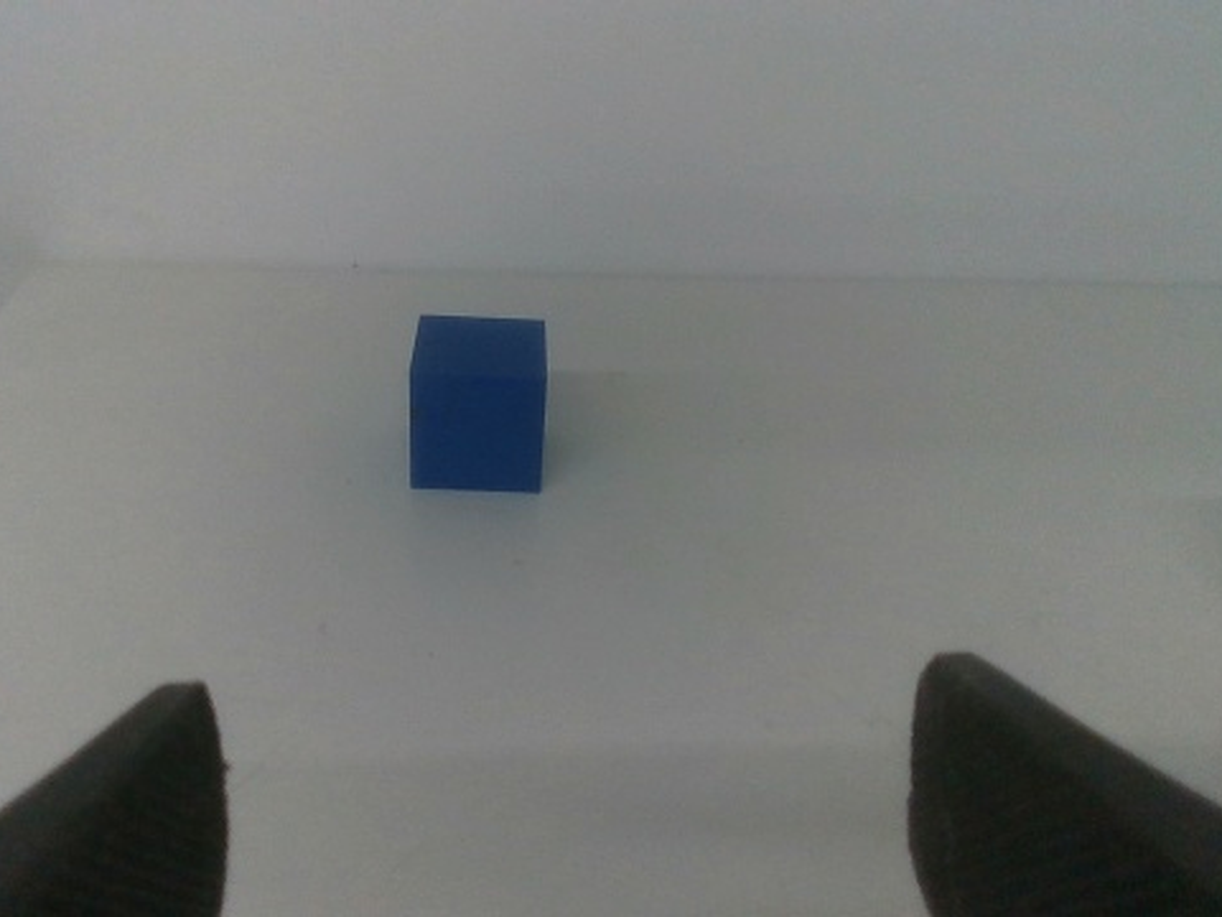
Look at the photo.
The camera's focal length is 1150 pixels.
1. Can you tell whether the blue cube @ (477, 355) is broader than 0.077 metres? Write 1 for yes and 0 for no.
0
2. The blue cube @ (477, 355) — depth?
~425 millimetres
